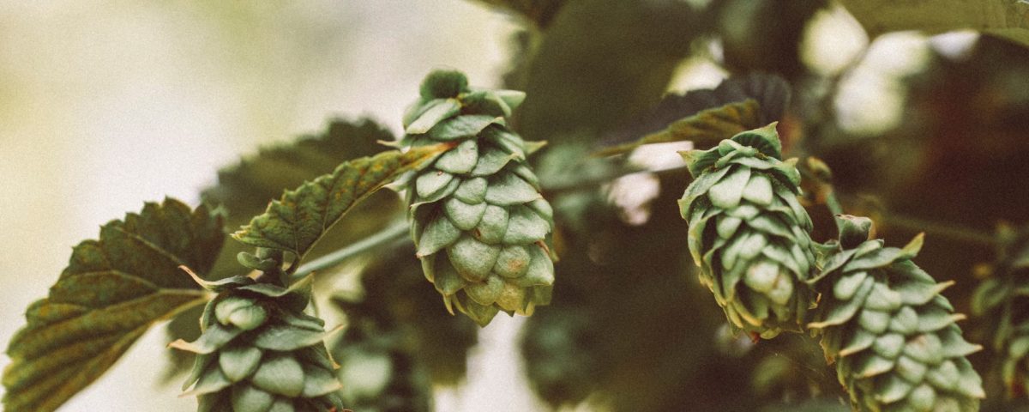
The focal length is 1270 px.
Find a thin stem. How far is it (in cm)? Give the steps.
Pixel: (355, 249)
Endpoints: (293, 276), (408, 226)
Apparent size = √((408 − 293)² + (276 − 226)²) = 125 px
Real size ≈ 2.4 cm
Distance = focal length × real size ÷ apparent size = 1270 × 2.4 ÷ 125 = 24.4 cm
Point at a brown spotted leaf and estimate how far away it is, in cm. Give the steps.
Pixel: (327, 200)
Endpoints: (247, 243), (448, 144)
Apparent size = √((448 − 247)² + (243 − 144)²) = 224 px
Real size ≈ 3.7 cm
Distance = focal length × real size ÷ apparent size = 1270 × 3.7 ÷ 224 = 21.0 cm
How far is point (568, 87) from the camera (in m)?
0.319
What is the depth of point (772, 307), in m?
0.189
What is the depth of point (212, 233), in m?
0.244
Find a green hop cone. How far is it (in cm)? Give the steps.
Pixel: (478, 201)
Endpoints: (447, 71), (504, 310)
Apparent size = √((504 − 447)² + (310 − 71)²) = 246 px
Real size ≈ 4.0 cm
Distance = focal length × real size ÷ apparent size = 1270 × 4.0 ÷ 246 = 20.7 cm
